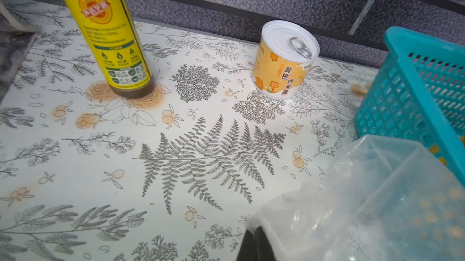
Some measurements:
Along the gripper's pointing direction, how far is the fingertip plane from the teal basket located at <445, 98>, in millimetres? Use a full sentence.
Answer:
In the gripper's forward direction, the gap from the tips to the teal basket located at <445, 98> measures 179 mm.
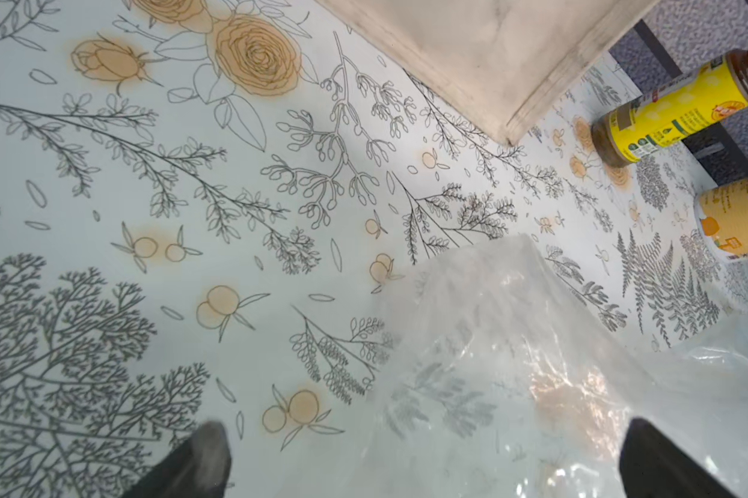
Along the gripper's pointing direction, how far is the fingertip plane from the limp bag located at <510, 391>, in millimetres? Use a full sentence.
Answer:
In the gripper's forward direction, the gap from the tips to the limp bag located at <510, 391> measures 86 mm.
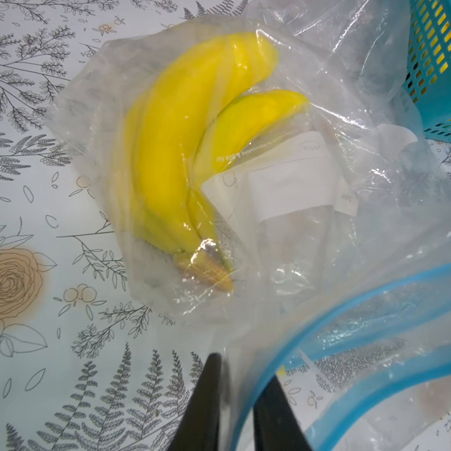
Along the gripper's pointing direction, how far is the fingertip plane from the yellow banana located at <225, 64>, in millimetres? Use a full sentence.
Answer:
In the gripper's forward direction, the gap from the tips to the yellow banana located at <225, 64> measures 129 mm.
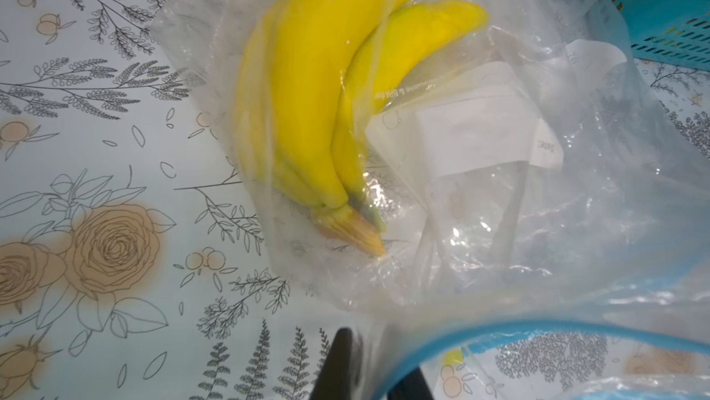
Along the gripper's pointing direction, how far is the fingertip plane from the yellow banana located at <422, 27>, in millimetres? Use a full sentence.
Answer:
In the gripper's forward direction, the gap from the tips to the yellow banana located at <422, 27> measures 116 mm.
